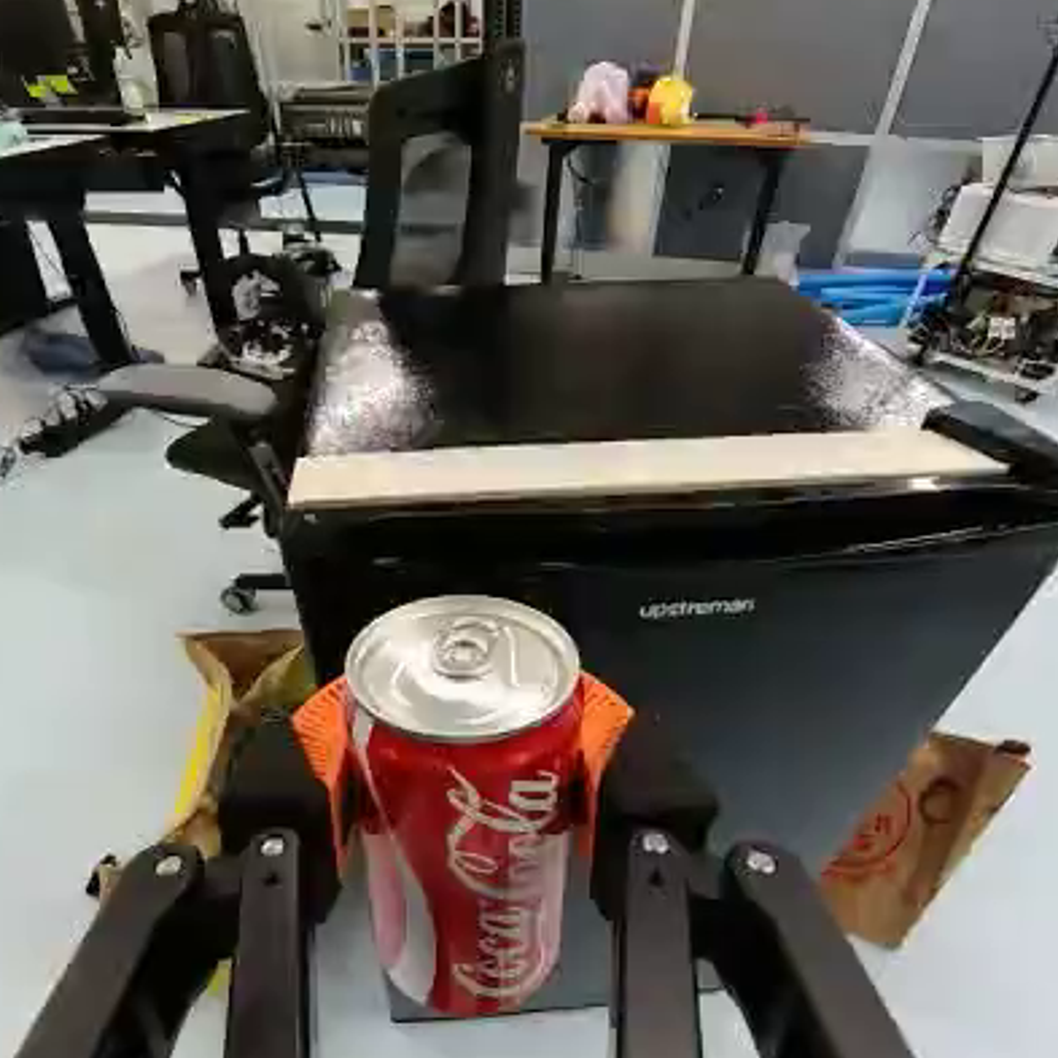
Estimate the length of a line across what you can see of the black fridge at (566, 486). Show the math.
Actual size ≈ 53.0 cm
Edges: (311, 376), (979, 664)
Size in pixels = √((979 − 311)² + (664 − 376)²) = 727 px
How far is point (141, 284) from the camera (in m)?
3.260
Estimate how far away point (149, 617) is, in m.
1.431
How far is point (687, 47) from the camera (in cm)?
253.3
